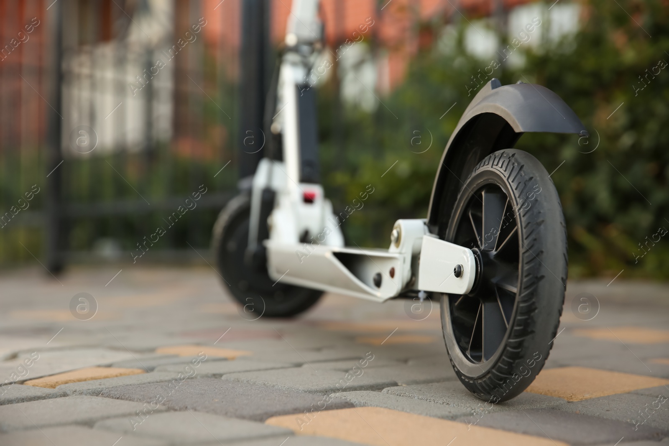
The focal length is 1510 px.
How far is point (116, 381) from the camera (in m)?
1.596
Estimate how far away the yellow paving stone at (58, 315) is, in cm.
224.8
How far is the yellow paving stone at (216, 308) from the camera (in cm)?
233.4
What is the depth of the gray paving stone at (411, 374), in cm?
166.9
